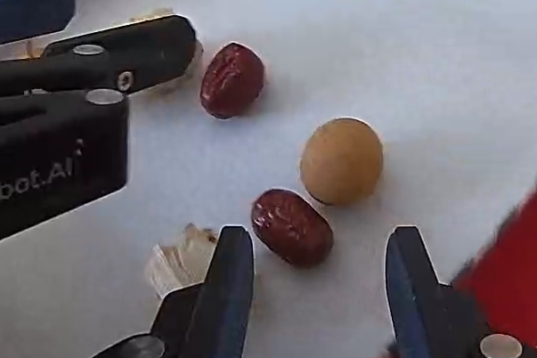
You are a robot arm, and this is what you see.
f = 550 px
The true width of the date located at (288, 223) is 0.02 metres.
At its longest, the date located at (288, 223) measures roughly 0.03 metres.
